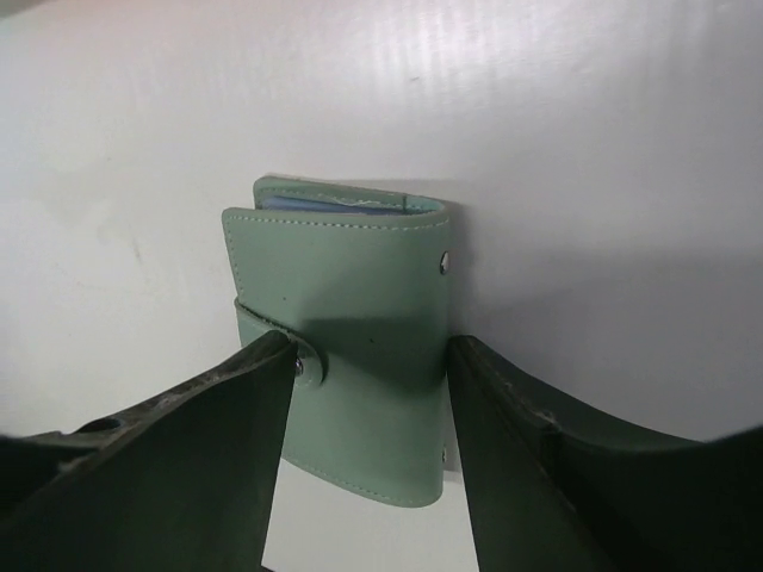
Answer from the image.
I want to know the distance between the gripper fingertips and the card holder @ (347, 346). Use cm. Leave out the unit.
0.8

